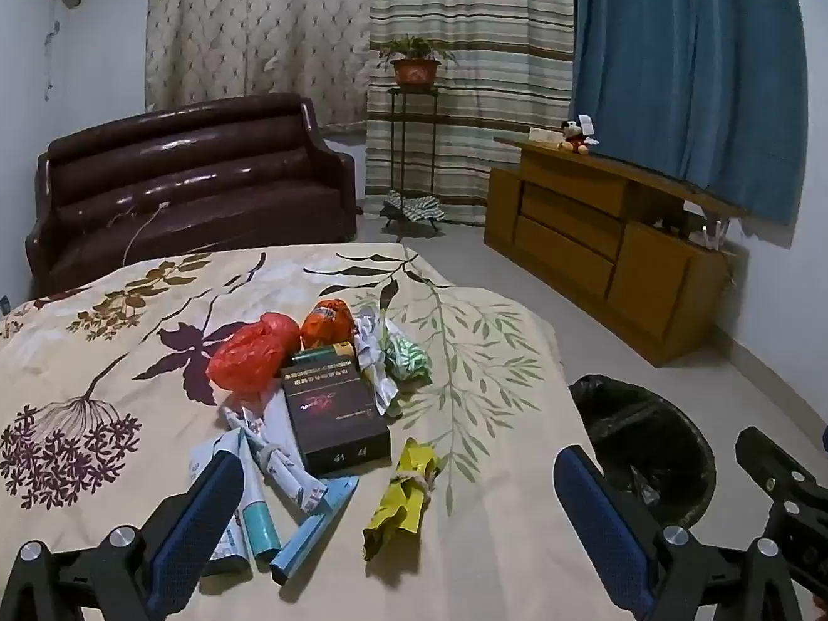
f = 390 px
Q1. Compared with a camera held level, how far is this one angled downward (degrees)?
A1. 30

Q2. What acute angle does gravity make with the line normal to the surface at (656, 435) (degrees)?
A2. 69

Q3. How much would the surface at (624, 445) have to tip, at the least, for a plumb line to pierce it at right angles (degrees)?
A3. 64

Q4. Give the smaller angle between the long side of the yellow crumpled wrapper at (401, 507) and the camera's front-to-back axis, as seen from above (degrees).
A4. 15

